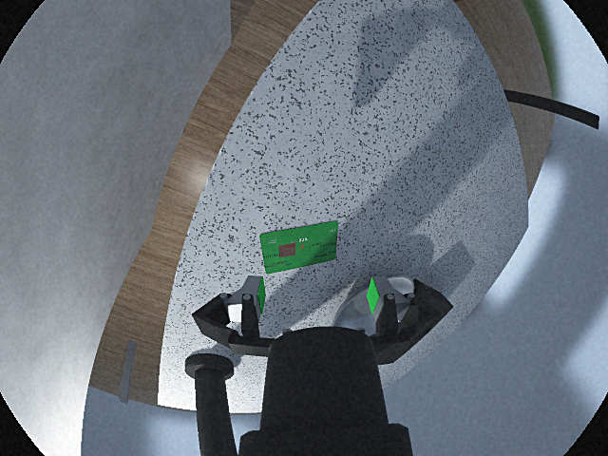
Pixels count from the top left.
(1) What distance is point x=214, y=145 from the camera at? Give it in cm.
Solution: 96 centimeters.
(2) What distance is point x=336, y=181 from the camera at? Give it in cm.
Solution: 21 centimeters.
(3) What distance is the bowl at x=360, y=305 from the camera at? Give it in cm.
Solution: 32 centimeters.
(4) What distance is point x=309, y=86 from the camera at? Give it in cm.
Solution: 16 centimeters.
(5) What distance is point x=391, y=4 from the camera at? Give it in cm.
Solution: 12 centimeters.
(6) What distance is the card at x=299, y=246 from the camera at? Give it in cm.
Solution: 23 centimeters.
